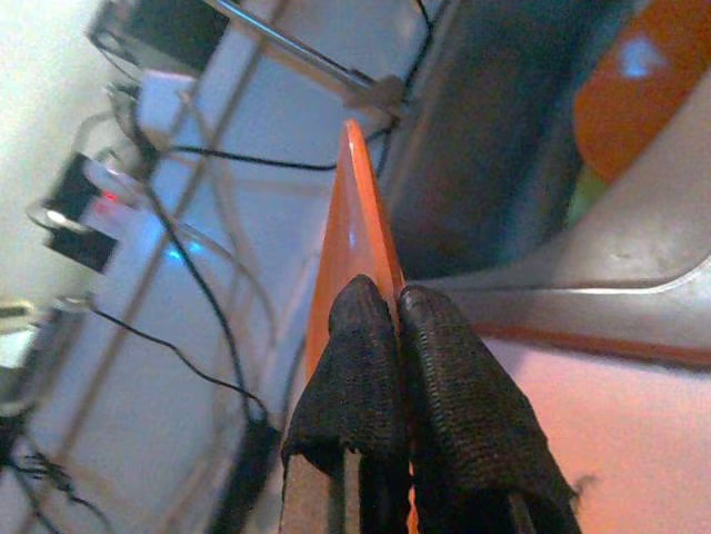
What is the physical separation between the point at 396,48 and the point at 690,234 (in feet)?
1.823

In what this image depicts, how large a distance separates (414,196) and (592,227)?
1.088 ft

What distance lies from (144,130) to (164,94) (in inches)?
1.80

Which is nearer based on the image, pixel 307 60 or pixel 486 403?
pixel 486 403

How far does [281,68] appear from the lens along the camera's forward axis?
54.8 cm

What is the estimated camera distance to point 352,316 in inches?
3.15

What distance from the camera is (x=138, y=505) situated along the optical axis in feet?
1.606

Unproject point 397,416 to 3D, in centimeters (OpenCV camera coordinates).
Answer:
(0.5, 2.1, 6.2)

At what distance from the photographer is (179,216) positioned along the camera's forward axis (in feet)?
1.667

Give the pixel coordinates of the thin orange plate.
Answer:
(356, 224)

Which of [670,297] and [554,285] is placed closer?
[670,297]

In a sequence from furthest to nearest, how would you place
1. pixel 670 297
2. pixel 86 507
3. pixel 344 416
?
pixel 86 507 → pixel 670 297 → pixel 344 416

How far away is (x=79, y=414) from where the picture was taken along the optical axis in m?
0.474

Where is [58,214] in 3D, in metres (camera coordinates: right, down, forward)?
(-0.365, -0.065, 0.537)

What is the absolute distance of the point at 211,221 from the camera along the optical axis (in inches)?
20.45

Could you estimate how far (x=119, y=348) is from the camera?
48.4cm

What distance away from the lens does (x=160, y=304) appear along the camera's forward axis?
496 millimetres

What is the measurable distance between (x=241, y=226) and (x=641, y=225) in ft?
1.479
